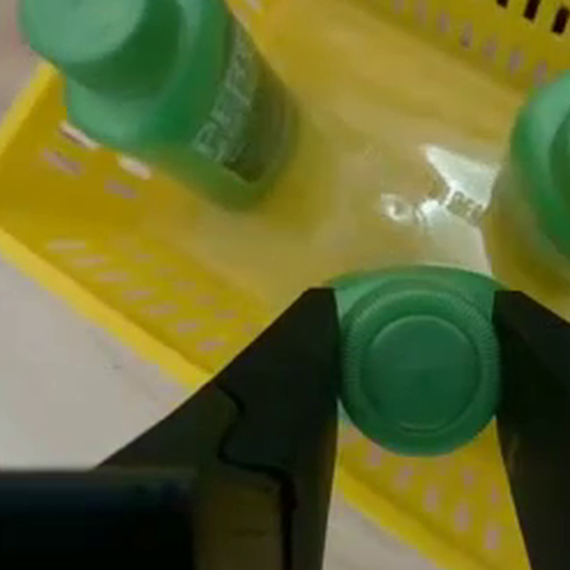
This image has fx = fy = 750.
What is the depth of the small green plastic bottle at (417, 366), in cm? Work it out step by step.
True size ~ 2.4 cm
Edges: (414, 266), (421, 455)
Apparent size = sqrt((421 - 414)**2 + (455 - 266)**2) = 189 px
Depth = focal length * true size / apparent size = 750 * 2.4 / 189 = 9.5 cm
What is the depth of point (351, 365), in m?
0.094
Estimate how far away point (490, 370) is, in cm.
9.4
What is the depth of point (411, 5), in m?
0.197
